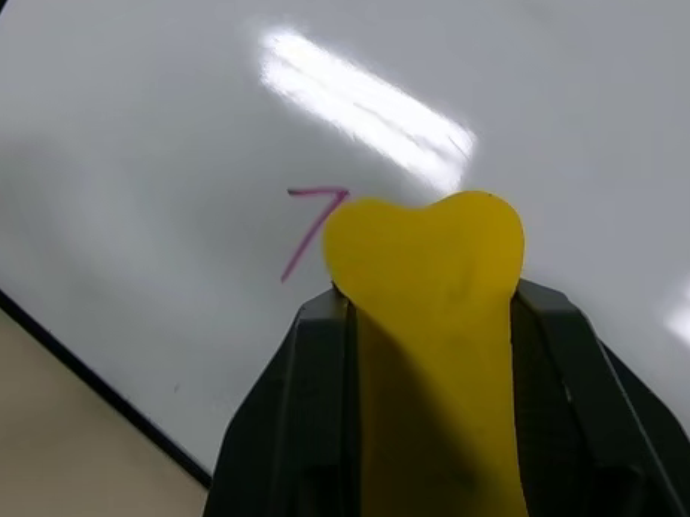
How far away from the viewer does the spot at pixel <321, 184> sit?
~16.0 cm

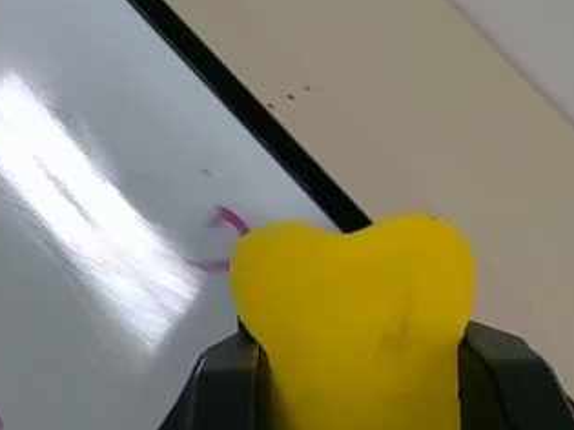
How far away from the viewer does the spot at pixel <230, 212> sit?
~11.8 cm

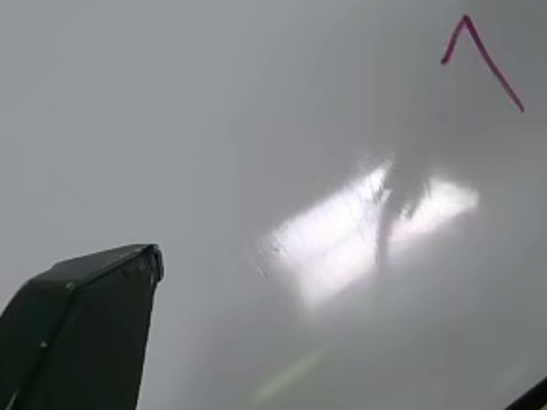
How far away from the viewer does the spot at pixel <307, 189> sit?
~17.4 cm

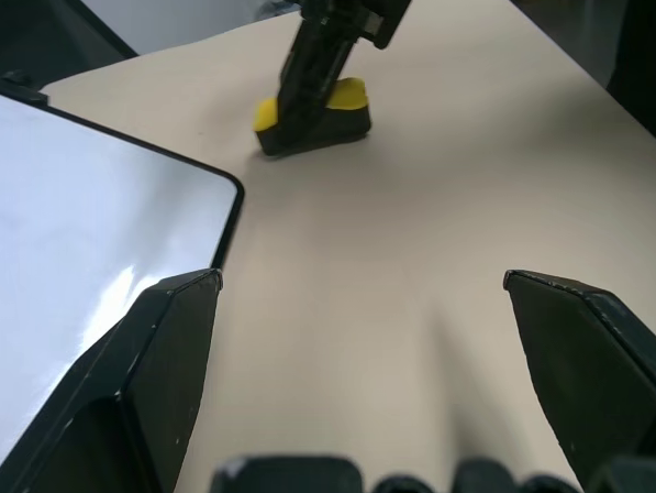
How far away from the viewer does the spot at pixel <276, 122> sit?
~24.7 cm

